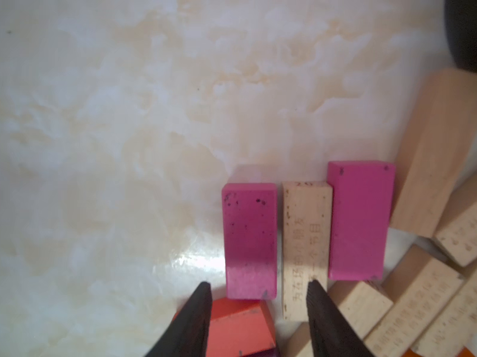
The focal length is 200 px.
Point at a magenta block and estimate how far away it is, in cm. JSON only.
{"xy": [249, 234], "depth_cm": 10.8}
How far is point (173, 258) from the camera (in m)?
0.129
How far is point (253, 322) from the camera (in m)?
0.121
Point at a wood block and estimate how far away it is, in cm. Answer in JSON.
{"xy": [306, 234], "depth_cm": 11.0}
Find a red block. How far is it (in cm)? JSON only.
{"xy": [238, 327], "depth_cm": 12.2}
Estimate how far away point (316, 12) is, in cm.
10.0
